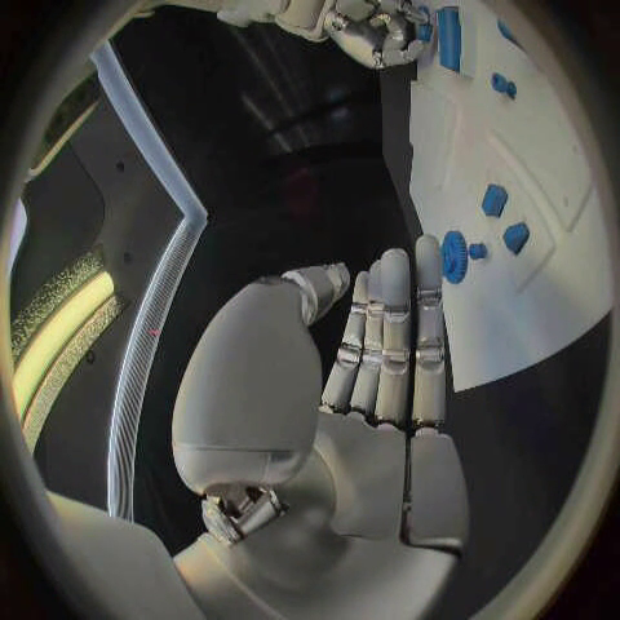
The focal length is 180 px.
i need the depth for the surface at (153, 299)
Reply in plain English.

That's 113.8 cm.

